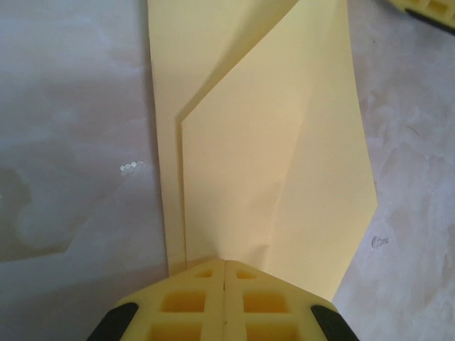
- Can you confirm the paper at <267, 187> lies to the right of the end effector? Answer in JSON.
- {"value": true}
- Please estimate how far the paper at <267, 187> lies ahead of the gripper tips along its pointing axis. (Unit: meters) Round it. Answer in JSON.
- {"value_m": 0.02}
